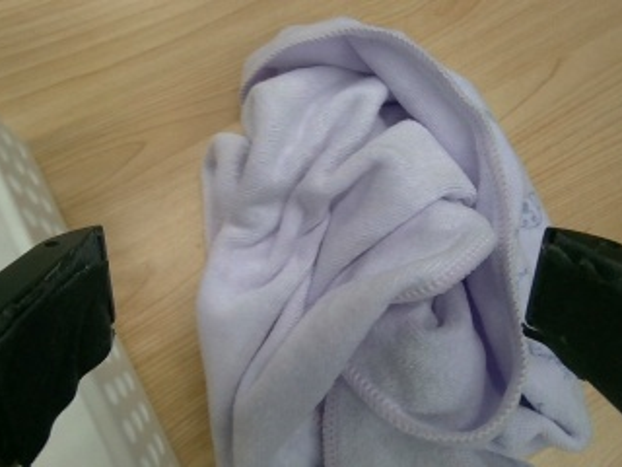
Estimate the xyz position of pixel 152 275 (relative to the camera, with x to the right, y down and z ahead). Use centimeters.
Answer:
(-8.1, 2.1, 20.8)

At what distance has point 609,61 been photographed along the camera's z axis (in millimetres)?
279

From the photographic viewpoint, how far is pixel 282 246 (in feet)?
0.601

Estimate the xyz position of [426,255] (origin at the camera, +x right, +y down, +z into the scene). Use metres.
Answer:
(0.043, 0.008, 0.163)

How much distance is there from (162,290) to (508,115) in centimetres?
22.2

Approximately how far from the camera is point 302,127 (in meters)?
0.184

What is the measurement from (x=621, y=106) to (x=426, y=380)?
227 mm

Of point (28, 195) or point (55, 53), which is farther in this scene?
point (55, 53)

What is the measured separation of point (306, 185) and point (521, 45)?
0.614 feet

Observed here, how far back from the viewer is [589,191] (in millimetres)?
260

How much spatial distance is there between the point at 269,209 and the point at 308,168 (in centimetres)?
2.4

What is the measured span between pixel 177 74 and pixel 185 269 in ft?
0.355

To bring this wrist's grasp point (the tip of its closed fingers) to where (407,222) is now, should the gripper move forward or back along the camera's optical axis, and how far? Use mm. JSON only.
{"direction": "forward", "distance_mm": 57}

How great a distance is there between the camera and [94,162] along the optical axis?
212 millimetres

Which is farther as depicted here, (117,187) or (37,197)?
(117,187)

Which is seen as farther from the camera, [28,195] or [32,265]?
[28,195]

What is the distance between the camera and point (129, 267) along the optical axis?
0.207 m

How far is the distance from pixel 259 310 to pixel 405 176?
0.263 feet

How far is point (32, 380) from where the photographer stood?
60mm

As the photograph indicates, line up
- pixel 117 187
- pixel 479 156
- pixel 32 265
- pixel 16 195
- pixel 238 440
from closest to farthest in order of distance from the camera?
pixel 32 265
pixel 16 195
pixel 238 440
pixel 479 156
pixel 117 187

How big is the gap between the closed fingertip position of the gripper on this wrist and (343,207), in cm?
7.1

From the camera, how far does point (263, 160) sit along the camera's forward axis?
0.576 feet

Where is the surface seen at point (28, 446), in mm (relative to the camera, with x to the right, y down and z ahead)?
(-42, 32, 59)

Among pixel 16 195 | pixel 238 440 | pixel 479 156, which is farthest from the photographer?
pixel 479 156

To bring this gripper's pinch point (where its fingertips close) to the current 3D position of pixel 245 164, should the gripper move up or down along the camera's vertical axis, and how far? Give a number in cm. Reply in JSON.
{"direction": "up", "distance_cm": 3.7}

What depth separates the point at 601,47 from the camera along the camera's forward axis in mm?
280

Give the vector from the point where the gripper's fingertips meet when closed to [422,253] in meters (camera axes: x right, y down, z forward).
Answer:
(0.042, 0.000, 0.050)
